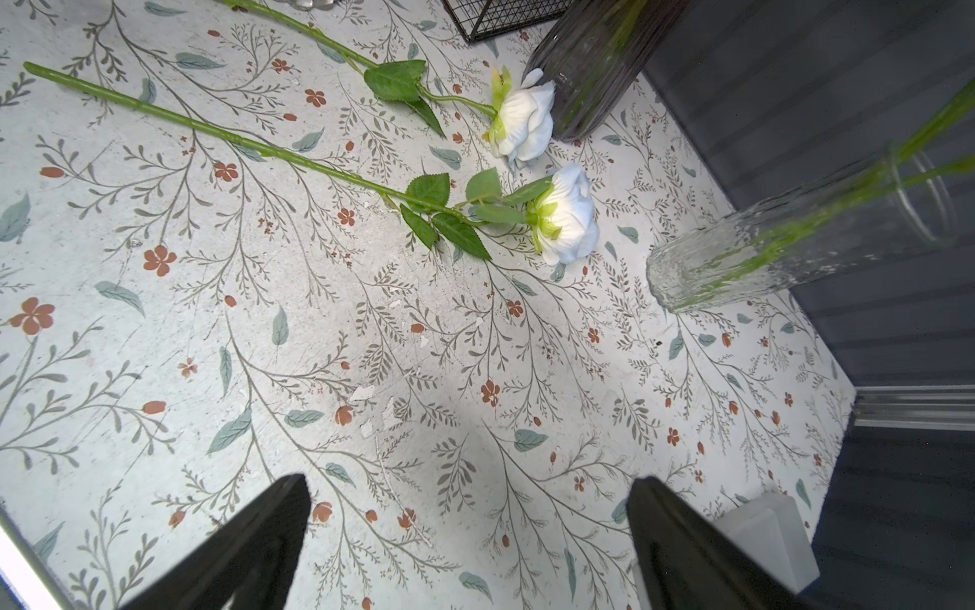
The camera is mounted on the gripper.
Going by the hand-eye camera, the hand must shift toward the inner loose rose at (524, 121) up.
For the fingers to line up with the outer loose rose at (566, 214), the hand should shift 3.2 inches right.
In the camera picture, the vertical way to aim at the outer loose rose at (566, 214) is up.
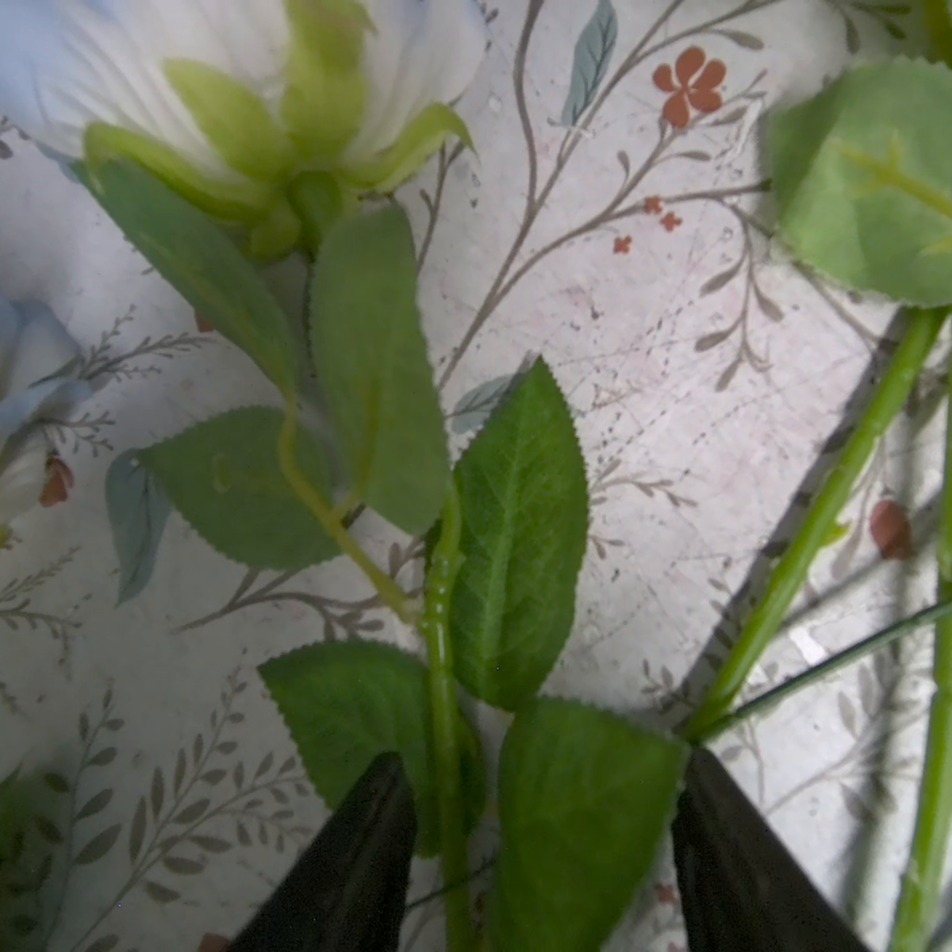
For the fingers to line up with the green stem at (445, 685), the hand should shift 0.7 inches left.
